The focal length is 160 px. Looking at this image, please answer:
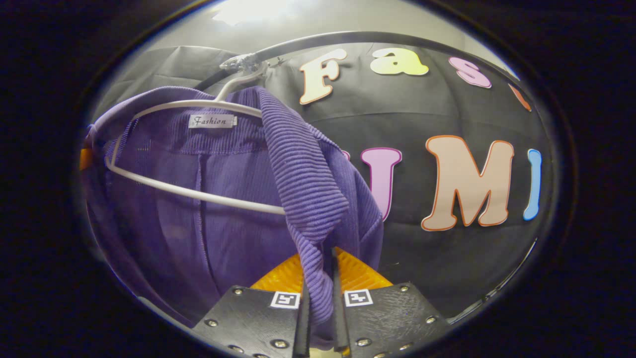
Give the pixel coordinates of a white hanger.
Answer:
[198,194]

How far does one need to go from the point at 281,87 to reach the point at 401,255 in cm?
91.6

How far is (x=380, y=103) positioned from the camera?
0.40m

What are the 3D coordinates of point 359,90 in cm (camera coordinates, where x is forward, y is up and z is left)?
(43.2, 34.9, -13.7)

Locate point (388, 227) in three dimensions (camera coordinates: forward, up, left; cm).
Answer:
(38.2, -13.6, -18.6)

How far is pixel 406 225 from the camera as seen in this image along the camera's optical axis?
14.10 inches

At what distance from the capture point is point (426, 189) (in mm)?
335

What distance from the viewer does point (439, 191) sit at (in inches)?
12.15

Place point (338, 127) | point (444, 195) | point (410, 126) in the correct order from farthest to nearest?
point (338, 127) > point (410, 126) > point (444, 195)

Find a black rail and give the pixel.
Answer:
(323,42)

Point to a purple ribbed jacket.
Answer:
[223,198]

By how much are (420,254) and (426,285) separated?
131 millimetres

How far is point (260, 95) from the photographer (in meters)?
0.12

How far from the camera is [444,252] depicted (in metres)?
0.29

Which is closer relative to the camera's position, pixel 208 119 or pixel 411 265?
pixel 208 119

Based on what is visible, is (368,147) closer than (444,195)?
No

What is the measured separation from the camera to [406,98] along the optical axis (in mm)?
355

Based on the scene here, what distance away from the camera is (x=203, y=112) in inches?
4.02

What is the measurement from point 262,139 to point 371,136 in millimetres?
363

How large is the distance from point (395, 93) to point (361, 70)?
7.32 inches
